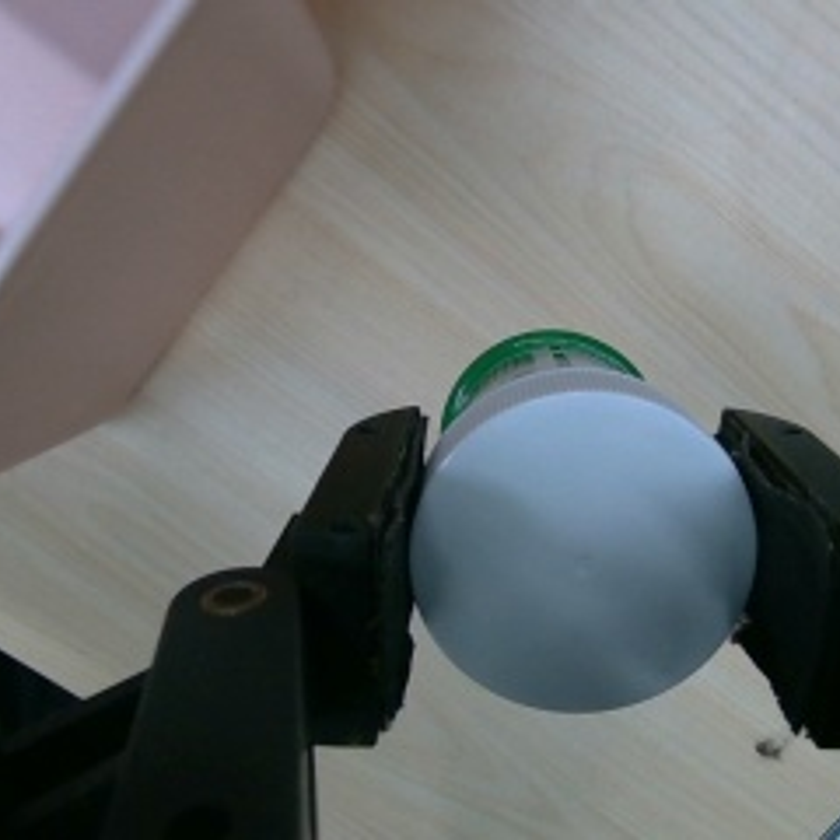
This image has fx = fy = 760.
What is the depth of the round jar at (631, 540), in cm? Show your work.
Actual size ~ 3.7 cm
Edges: (423, 483), (750, 574)
Size in pixels = sqrt((750 - 423)**2 + (574 - 483)**2) = 339 px
Distance from the camera = focal length * actual size / size in pixels = 760 * 3.7 / 339 = 8.3 cm
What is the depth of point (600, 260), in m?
0.244
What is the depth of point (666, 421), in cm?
8.0
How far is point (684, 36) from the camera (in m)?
0.232
